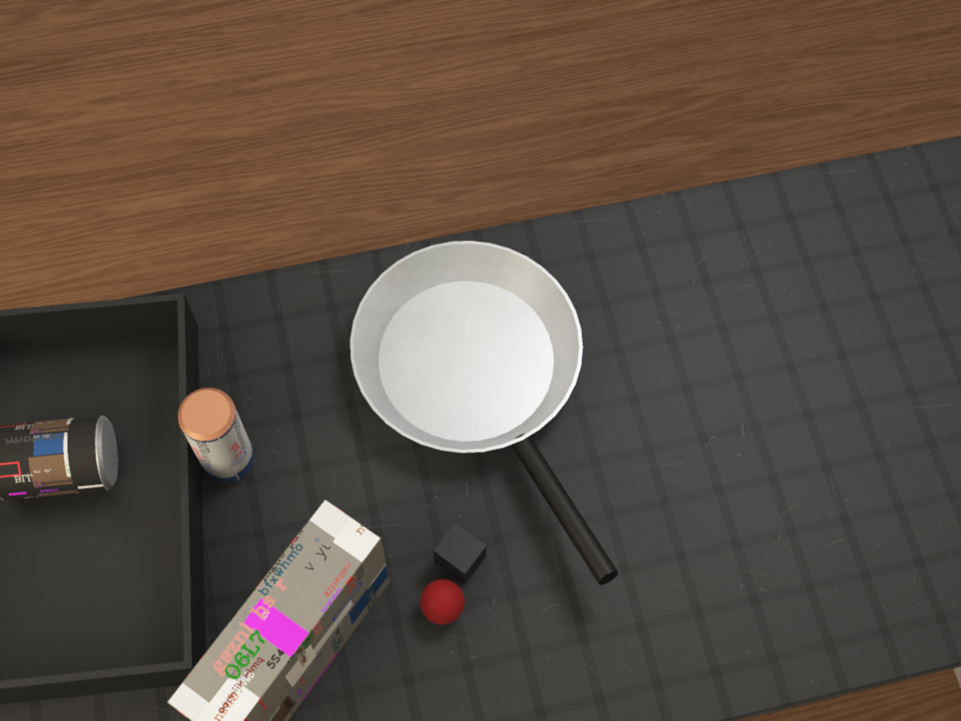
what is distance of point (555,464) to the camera approx. 1.32 m
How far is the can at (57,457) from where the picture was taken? approx. 1.23 m
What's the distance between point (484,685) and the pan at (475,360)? approx. 0.34 m
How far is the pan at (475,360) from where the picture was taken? approx. 1.36 m
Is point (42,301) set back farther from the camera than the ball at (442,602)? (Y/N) Y
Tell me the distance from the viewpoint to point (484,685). approx. 1.23 m
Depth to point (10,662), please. approx. 1.23 m
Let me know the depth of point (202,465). approx. 1.28 m
